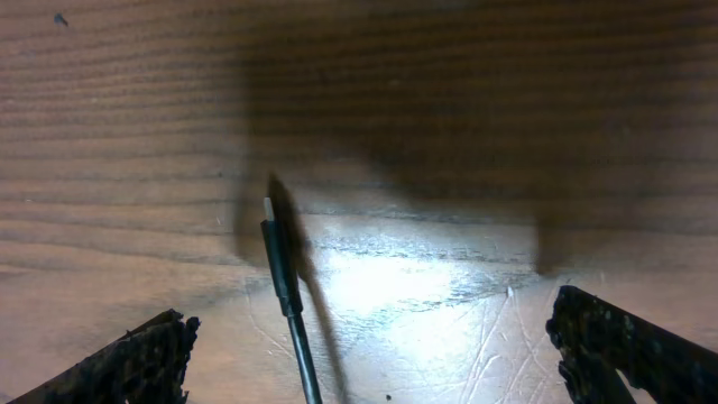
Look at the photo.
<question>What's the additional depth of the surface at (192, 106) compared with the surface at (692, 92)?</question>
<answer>approximately 2.1 cm</answer>
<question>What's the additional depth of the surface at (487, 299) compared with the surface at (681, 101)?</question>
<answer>approximately 2.5 cm</answer>
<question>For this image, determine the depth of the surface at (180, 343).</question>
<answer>approximately 9.3 cm</answer>
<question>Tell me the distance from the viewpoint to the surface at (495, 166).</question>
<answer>approximately 9.9 cm</answer>
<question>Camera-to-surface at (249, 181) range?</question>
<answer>approximately 11.1 cm</answer>
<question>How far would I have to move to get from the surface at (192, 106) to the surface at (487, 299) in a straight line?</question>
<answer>approximately 10.6 cm</answer>
